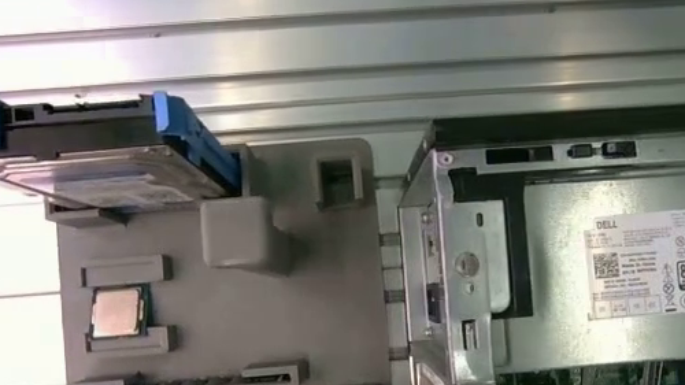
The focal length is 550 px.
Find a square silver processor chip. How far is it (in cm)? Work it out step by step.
Location: (117, 308)
Endpoints: (92, 312), (144, 312)
Size in pixels = 144 - 92 = 52 px
Actual size ≈ 3.4 cm
Depth = focal length · actual size / size in pixels = 550 · 3.4 / 52 = 36.0 cm
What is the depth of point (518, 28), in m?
0.387
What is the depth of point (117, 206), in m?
0.335
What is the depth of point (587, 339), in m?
0.221
